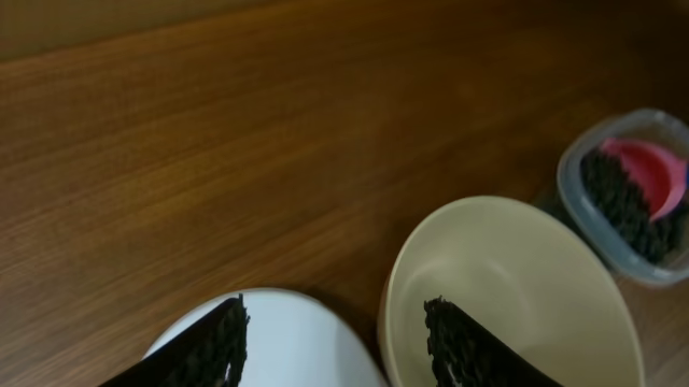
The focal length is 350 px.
the bowl seen at 491,256 lateral side relative to the gripper: right
the bowl seen at 491,256 forward offset from the jaw tips along the tool axis: 16 cm
